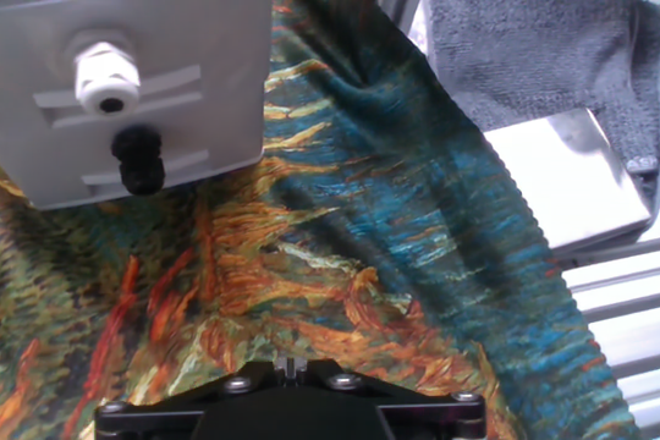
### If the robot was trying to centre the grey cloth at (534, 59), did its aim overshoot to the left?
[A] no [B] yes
[B]

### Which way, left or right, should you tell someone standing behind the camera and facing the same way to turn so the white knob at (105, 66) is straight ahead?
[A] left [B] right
[A]

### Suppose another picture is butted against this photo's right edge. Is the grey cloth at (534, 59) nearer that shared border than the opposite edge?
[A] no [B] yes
[B]

